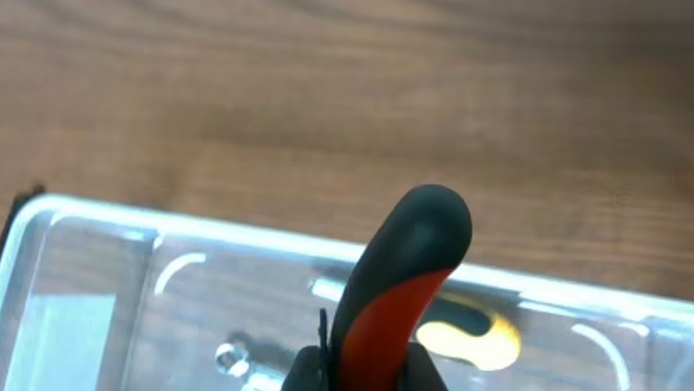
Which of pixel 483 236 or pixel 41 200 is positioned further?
pixel 41 200

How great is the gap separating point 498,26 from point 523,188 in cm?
9.9

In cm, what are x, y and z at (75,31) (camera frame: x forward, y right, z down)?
(40.8, -20.2, -12.2)

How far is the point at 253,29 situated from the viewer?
14.47 inches

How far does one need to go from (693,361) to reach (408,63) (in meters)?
0.221

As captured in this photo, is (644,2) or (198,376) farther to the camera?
(198,376)

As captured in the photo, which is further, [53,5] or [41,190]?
[53,5]

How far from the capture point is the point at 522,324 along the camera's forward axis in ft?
0.959

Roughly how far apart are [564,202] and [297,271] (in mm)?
157

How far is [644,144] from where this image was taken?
29.0 cm

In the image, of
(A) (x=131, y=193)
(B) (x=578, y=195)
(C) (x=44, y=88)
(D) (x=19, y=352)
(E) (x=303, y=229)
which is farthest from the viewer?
(C) (x=44, y=88)

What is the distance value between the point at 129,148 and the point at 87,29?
103mm

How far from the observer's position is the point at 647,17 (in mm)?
300

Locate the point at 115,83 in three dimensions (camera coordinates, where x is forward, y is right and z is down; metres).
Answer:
(0.390, -0.164, -0.079)

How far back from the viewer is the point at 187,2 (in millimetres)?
386

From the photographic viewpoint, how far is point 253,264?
0.338 metres

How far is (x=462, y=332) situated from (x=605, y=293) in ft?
0.266

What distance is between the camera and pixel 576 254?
291mm

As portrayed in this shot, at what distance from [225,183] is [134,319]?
0.345 ft

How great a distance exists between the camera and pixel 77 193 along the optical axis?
38.4 centimetres

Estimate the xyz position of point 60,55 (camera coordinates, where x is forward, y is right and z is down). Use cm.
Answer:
(40.8, -21.3, -10.5)

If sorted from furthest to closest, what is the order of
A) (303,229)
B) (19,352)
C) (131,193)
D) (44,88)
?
1. (44,88)
2. (131,193)
3. (303,229)
4. (19,352)

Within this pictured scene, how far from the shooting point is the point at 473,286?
30.3 cm
